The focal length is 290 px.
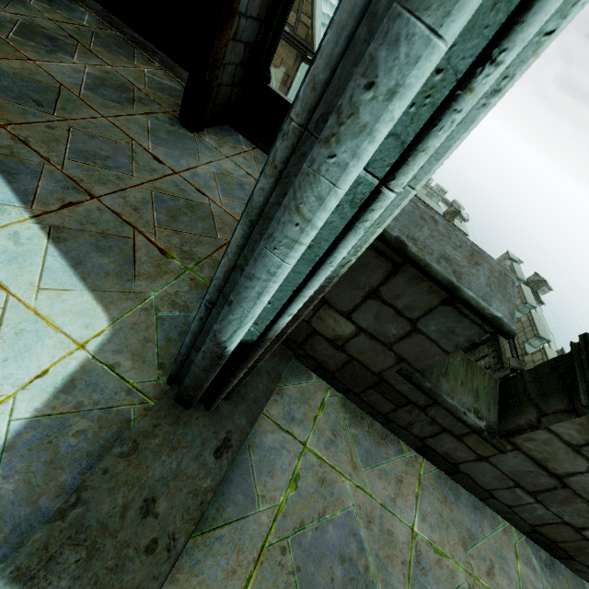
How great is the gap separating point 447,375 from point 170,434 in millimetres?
2329

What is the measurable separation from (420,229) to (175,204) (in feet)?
9.25

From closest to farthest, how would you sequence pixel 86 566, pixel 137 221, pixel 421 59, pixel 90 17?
pixel 421 59
pixel 86 566
pixel 137 221
pixel 90 17

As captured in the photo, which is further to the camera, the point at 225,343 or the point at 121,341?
the point at 121,341

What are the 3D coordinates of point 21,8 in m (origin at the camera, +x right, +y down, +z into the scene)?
(-4.25, -4.45, 4.58)

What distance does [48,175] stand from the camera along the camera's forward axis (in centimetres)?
292

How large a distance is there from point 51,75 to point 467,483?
7002 mm

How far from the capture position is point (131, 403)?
208 cm

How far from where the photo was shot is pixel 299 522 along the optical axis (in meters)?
2.14

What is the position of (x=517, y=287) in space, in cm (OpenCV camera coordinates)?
(1397, -43, 1844)

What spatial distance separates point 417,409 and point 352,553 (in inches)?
48.4

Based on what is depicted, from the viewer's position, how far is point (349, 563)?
2.13m

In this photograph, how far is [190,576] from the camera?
170cm

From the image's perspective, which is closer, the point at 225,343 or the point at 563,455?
the point at 225,343

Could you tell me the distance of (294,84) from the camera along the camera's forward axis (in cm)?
1553

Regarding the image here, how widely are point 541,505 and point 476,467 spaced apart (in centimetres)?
66

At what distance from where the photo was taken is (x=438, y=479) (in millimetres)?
2965

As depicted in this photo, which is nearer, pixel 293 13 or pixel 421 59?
pixel 421 59

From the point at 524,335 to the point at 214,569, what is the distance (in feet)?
60.9

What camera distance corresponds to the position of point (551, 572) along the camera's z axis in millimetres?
2934

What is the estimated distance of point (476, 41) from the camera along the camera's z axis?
0.68m

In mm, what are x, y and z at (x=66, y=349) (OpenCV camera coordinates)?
(-1619, 389, 2094)

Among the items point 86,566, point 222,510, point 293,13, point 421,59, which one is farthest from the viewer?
point 293,13
